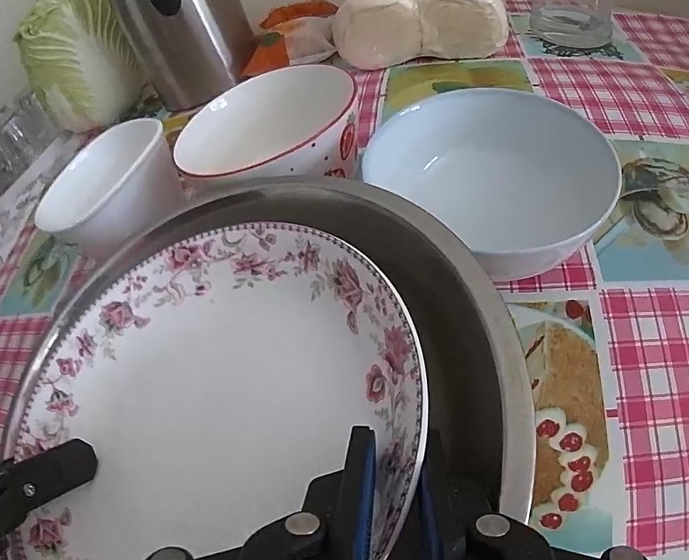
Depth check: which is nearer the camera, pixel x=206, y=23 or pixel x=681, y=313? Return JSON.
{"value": "pixel x=681, y=313"}
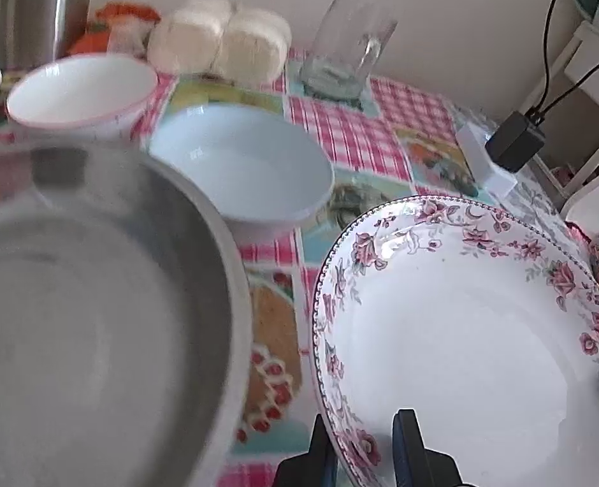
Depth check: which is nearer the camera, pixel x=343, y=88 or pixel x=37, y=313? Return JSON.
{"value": "pixel x=37, y=313"}
